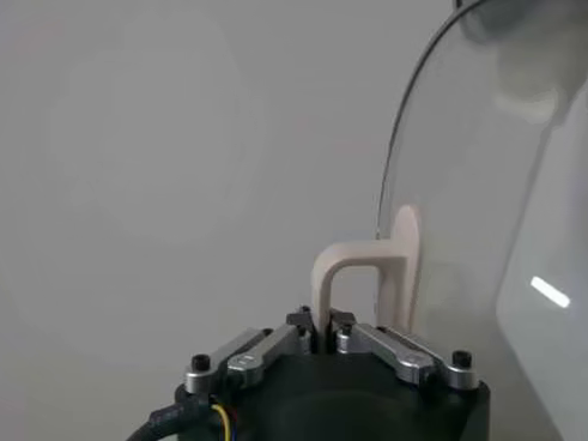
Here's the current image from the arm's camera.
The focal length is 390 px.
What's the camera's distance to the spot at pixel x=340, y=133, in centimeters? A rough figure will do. About 57 cm.
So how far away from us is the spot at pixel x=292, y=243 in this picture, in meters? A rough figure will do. About 0.65 m.
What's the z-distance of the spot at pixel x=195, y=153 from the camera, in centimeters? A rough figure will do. About 60 cm.
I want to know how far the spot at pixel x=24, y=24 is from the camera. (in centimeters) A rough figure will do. About 55 cm.
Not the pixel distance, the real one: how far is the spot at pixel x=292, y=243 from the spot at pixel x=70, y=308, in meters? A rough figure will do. About 0.43 m.
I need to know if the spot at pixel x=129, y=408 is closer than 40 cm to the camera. No.
